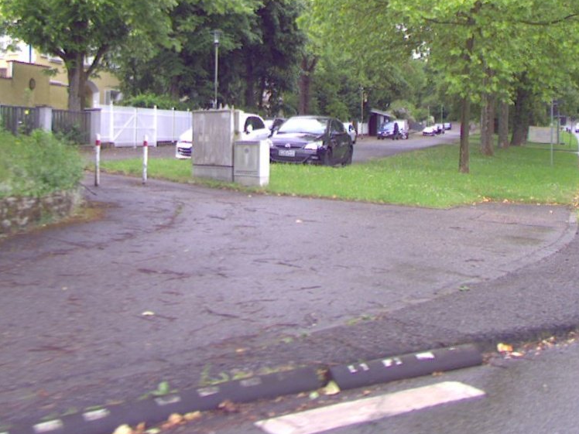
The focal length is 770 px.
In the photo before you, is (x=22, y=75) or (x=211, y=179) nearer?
(x=211, y=179)

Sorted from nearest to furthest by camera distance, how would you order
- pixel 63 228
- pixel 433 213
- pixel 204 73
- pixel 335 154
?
pixel 63 228 < pixel 433 213 < pixel 335 154 < pixel 204 73

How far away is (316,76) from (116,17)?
39979mm

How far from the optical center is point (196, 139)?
16096 millimetres

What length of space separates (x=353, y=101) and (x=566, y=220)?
64.7 meters

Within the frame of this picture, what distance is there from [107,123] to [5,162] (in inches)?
831

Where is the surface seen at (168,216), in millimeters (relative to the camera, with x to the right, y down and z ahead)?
(-1689, -11, 10615)

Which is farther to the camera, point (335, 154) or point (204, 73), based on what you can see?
point (204, 73)

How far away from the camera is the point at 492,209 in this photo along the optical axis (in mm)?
14465

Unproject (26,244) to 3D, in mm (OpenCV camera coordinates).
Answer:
(-2734, 288, 7831)

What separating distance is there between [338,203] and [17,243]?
21.3 ft

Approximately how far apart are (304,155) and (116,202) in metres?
8.70

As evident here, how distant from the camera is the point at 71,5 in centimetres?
2716

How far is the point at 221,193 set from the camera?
45.6ft

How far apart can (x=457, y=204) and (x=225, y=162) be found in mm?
4594

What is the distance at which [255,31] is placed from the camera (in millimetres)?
45056

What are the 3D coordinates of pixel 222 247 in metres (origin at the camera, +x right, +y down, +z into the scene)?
(-0.74, 0.32, 8.43)

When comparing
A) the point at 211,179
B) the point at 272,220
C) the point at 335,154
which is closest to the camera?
the point at 272,220

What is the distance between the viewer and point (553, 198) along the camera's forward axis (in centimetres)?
1739

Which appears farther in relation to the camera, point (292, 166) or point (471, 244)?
point (292, 166)

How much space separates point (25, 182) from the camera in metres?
8.73

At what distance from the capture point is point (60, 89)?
35065 millimetres

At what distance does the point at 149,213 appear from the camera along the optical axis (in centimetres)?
1065
